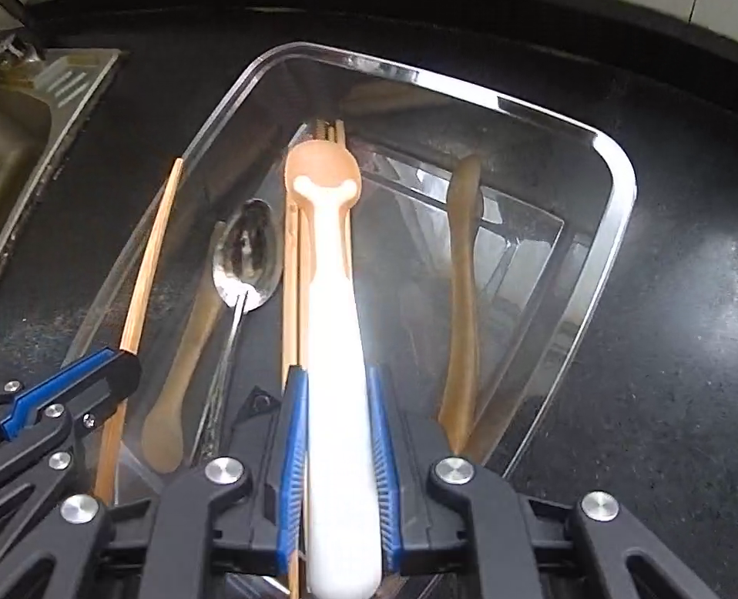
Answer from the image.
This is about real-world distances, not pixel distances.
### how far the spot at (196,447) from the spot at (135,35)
approx. 37.5 cm

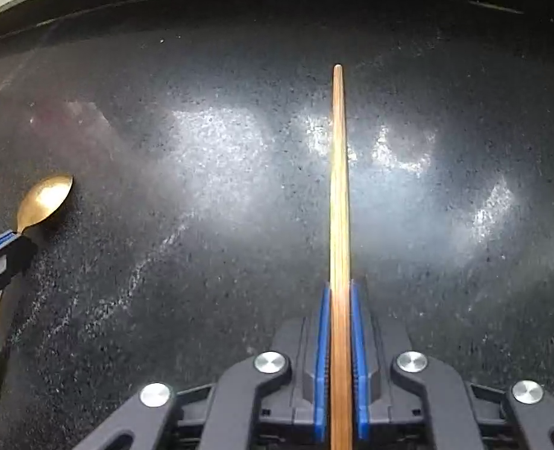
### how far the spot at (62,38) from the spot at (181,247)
approx. 27.5 cm

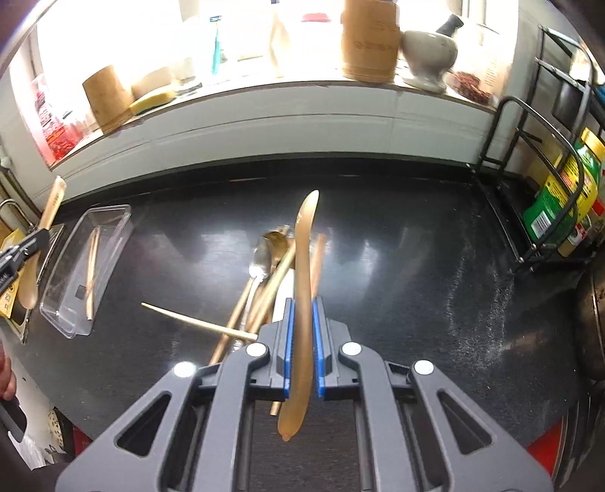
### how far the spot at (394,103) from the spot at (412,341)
approx. 34.3 cm

